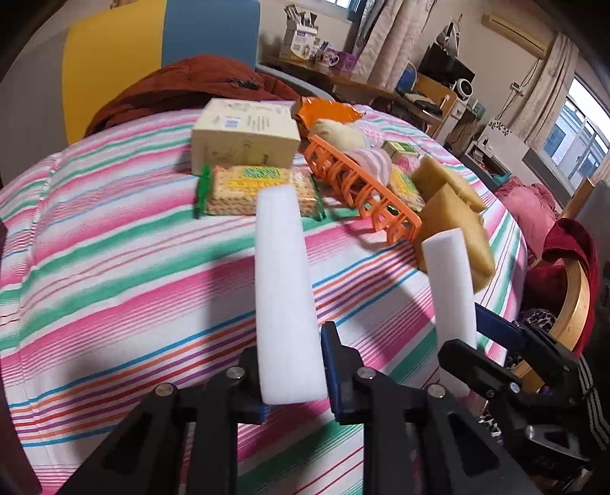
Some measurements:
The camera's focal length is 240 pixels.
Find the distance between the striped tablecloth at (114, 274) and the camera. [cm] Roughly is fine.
13 centimeters

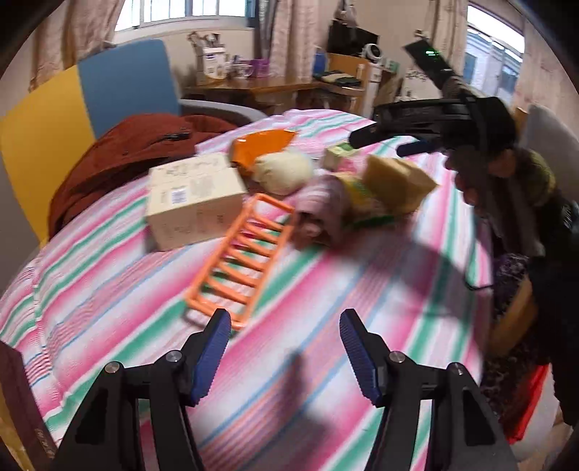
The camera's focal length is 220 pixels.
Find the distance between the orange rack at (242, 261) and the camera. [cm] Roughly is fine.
20 centimeters

